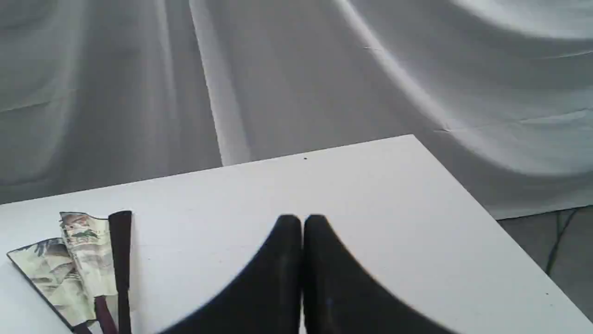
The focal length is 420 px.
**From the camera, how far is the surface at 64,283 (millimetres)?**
470

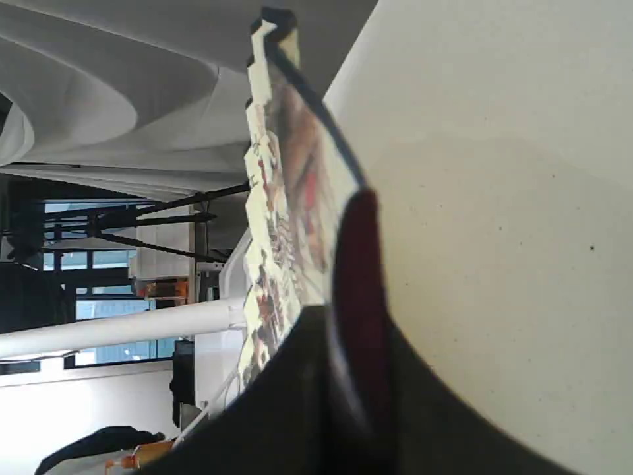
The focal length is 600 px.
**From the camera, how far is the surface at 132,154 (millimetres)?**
2594

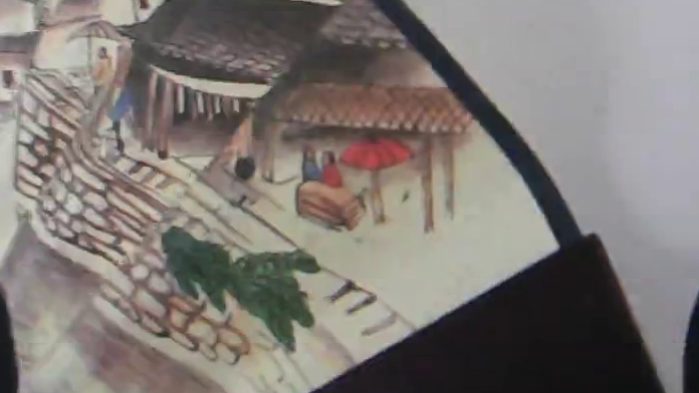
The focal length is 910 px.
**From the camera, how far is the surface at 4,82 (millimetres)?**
256

